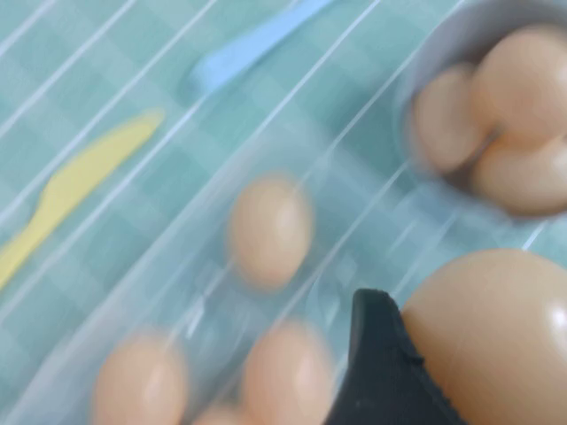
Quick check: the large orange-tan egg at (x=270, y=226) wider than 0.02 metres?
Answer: yes
